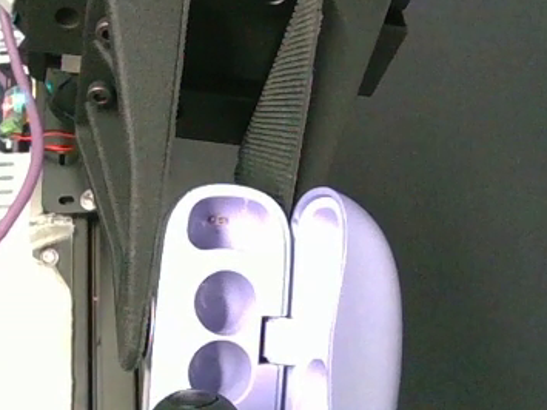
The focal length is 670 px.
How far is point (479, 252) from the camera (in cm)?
46.4
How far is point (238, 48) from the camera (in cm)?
18.4
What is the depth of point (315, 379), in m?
0.13
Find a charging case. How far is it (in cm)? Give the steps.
Position in the image: (276, 312)
Edges: (149, 335), (400, 364)
Size in pixels = sqrt((400 - 149)^2 + (364 - 335)^2) = 253 px
True size ≈ 5.0 cm
Depth = focal length * true size / size in pixels = 670 * 5.0 / 253 = 13.2 cm
